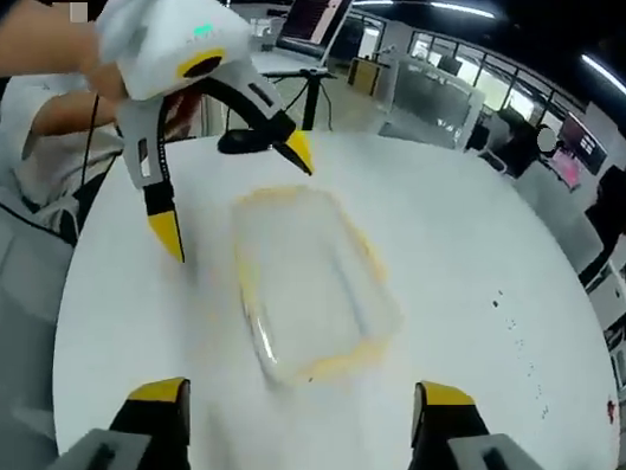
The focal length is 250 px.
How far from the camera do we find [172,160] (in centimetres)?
40.6

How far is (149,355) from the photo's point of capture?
0.179 m

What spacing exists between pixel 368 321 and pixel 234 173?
12.02 inches

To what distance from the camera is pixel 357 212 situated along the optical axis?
368 mm

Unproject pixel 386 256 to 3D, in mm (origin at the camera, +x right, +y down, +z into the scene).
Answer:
(96, 26, 315)

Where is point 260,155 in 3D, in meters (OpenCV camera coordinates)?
(-0.095, -0.150, 0.444)

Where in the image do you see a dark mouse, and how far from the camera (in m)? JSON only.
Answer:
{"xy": [246, 140], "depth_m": 0.438}

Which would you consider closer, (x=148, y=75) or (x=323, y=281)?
(x=148, y=75)

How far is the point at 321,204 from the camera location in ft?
1.203

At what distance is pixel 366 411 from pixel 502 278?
0.323 metres

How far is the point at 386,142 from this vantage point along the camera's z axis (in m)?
0.598

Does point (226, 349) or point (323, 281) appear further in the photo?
point (323, 281)

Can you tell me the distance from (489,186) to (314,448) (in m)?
0.741

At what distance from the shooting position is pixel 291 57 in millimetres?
569

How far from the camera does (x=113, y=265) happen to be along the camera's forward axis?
23.6cm

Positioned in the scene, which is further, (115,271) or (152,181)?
(115,271)

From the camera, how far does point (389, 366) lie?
0.703 ft

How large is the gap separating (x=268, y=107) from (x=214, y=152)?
308 millimetres

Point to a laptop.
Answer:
(320,19)

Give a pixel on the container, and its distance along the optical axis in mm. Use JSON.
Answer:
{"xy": [314, 285], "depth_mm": 267}
